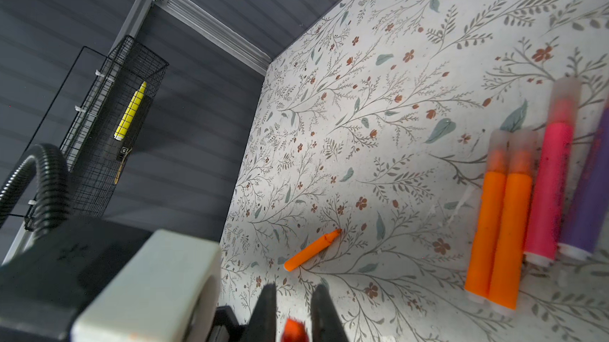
Question: gripper pushed 40 millimeters where it points... still short of the pink pen @ (552,175)?
A) Yes
B) No
Answer: A

Question: Distance the end effector must still advance to come level with the orange pen @ (504,281)?
A) 53 millimeters
B) 30 millimeters
C) 94 millimeters
Answer: A

Question: Estimate the left/right move needed to align the gripper with the orange pen @ (504,281).
A) 152 millimeters to the right
B) 152 millimeters to the left
Answer: A

Question: sideways and vertical correction to aim the gripper at the pink pen @ (552,175)?
A) 184 millimeters to the left, 4 millimeters up
B) 184 millimeters to the right, 4 millimeters up
Answer: B

Question: Question for the scene: gripper goes 180 millimeters ahead in its facing direction — is the cap @ (566,92) still beyond it?
A) Yes
B) No
Answer: B

Question: Give me the side offset to the cap @ (566,92), measured from the fingertips.
A) 206 millimeters to the left
B) 206 millimeters to the right
Answer: B

